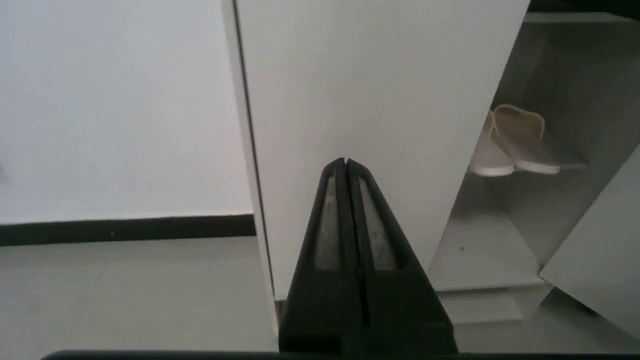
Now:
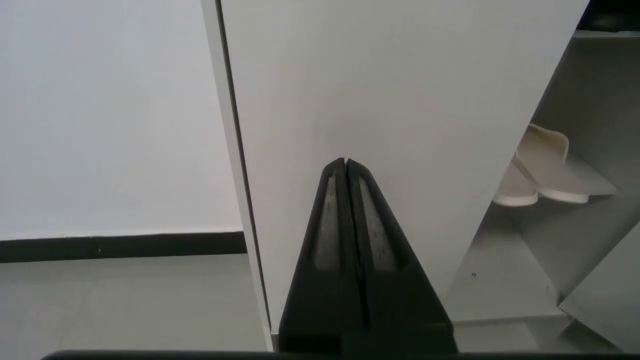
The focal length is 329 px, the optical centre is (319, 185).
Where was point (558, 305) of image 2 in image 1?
[538, 274]
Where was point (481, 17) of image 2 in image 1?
[449, 2]
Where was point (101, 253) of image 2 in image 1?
[113, 236]
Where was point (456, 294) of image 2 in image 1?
[445, 265]
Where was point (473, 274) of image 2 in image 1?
[461, 247]
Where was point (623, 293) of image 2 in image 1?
[592, 256]
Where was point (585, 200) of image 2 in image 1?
[556, 171]
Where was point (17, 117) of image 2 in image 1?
[39, 105]
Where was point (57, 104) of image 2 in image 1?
[76, 92]
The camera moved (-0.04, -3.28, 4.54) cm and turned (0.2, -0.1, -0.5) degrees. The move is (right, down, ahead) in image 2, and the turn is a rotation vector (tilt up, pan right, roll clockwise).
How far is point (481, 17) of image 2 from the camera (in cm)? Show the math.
In image 1: (449, 2)
Lens distortion: small
Without the rotation = (449, 2) rotated by (-0.2, 0.1, 0.5) degrees = (451, 5)
Shift in x = 451 - 481 = -30 px
Pixels from centre = 451 - 319 = 132 px
Depth = (focal length * move right - pixels from centre * move ahead) / shift = (329 * (-0.04) - 132 * 4.54) / (-30) = (-13.16 - 599.28) / (-30) = -612.44 / (-30) = 20.4 cm
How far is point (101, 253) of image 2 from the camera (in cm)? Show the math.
In image 1: (113, 236)
Lens distortion: small
Without the rotation = (113, 236) rotated by (-0.2, 0.1, 0.5) degrees = (113, 235)
Shift in y = 235 - 253 = -18 px
Pixels from centre = 235 - 185 = 50 px
Depth = (focal length * move down - pixels from centre * move ahead) / shift = (329 * (-3.28) - 50 * 4.54) / (-18) = (-1079.12 - 227) / (-18) = -1306.12 / (-18) = 72.6 cm
